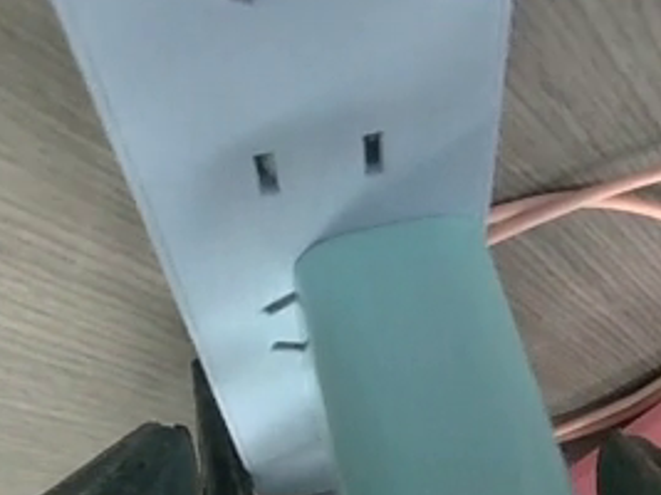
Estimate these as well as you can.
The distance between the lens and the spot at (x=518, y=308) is 22 cm.
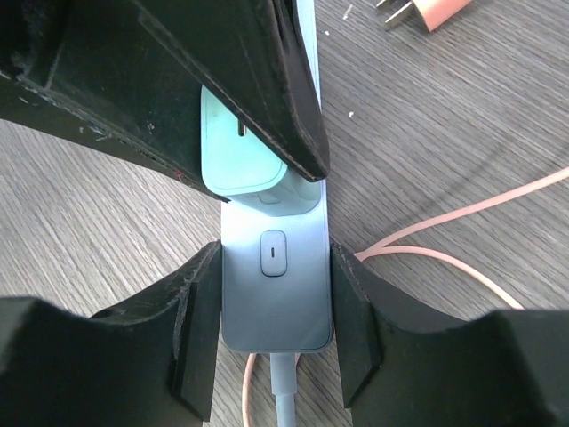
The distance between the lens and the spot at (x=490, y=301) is 15 cm.
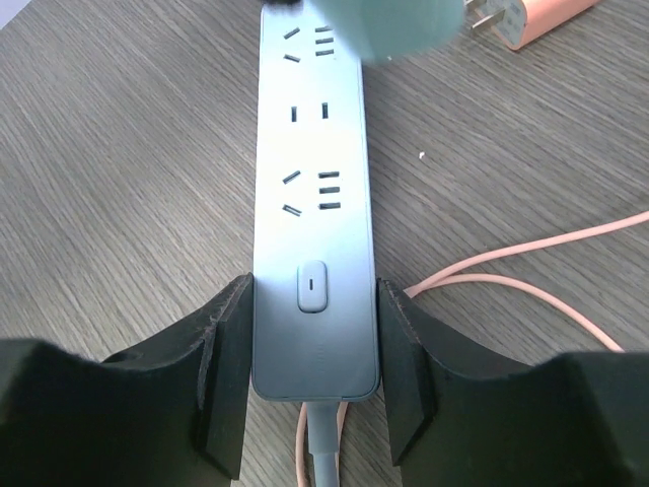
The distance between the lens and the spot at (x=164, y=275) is 19 cm.
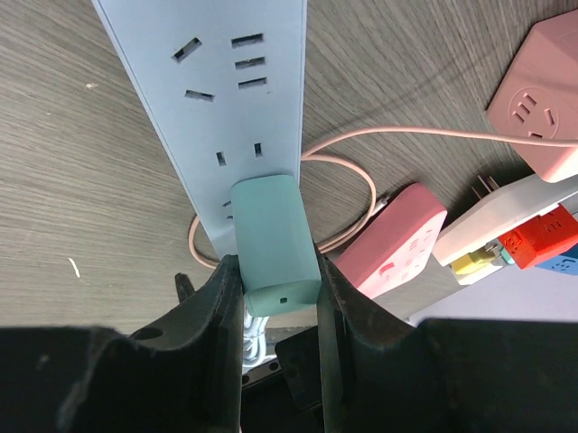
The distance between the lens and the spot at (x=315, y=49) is 14 cm.
